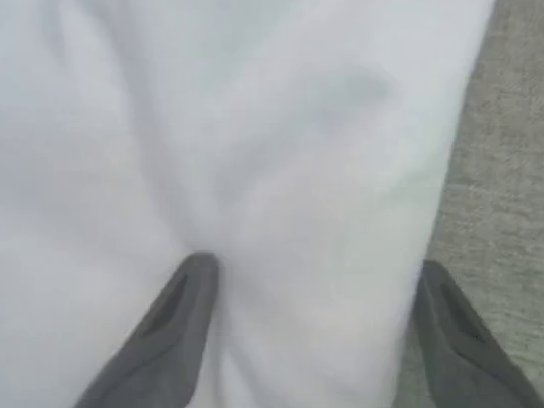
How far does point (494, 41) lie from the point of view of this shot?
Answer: Approximately 11.2 cm.
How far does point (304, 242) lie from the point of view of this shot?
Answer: Approximately 10.4 cm.
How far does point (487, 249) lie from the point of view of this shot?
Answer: Approximately 10.1 cm.
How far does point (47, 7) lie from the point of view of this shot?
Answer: Approximately 12.2 cm.
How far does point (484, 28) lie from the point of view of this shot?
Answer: Approximately 11.3 cm.
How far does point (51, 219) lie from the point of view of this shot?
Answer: Approximately 11.4 cm.
